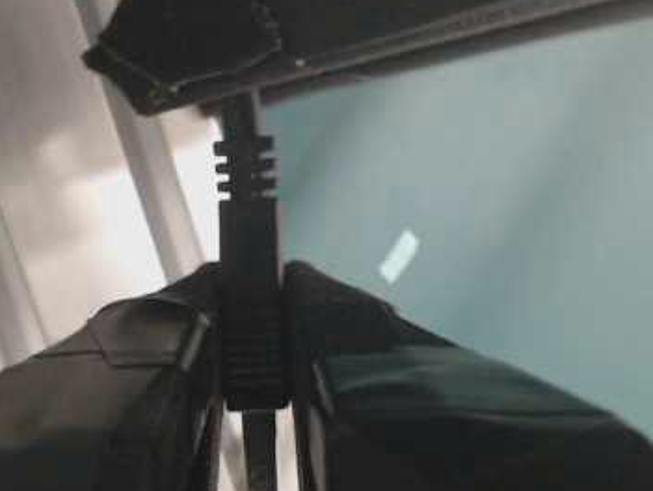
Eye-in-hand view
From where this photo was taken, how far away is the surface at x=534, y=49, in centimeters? I'd say 28.2 centimeters.
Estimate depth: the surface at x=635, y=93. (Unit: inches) That's 12.0 inches.
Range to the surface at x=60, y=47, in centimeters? That's 17.6 centimeters.
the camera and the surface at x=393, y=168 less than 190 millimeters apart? No.
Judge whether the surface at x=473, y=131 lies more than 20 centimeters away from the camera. Yes.
